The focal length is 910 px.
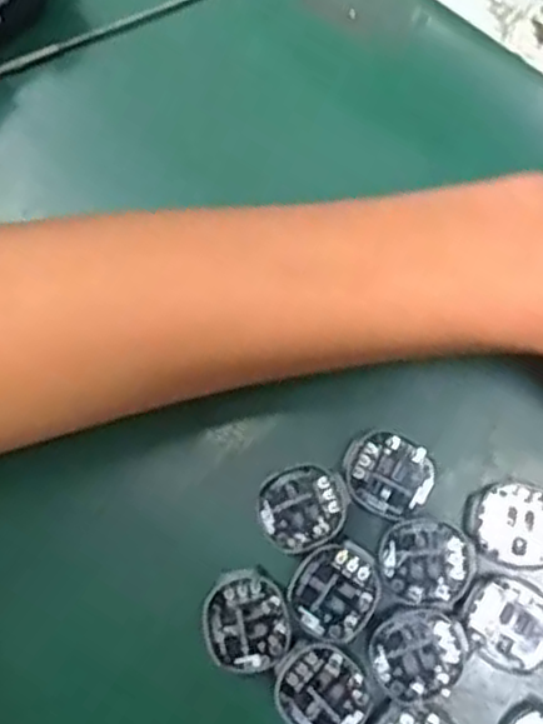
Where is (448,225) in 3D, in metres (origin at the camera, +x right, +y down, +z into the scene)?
(0.047, -0.036, 0.233)

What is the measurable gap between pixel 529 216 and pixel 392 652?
0.440 feet

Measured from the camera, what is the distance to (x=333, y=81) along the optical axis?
31.3 centimetres

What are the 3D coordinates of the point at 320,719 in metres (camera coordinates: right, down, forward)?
(0.015, 0.101, 0.274)

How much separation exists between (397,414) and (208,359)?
83 mm

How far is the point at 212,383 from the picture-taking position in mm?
259

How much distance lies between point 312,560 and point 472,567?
0.05 metres

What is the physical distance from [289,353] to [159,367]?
1.31 inches

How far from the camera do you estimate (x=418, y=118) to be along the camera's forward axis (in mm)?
309

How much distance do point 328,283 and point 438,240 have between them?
0.102 feet

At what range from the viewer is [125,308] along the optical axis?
23.0 cm

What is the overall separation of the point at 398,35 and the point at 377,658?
204 mm

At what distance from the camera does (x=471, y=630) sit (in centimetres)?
27.6

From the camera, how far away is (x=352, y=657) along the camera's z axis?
0.28 meters

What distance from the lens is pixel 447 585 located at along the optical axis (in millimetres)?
276

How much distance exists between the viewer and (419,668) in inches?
10.84

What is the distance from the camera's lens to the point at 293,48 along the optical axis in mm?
315

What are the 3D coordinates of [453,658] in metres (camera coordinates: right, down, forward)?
(0.054, 0.086, 0.275)
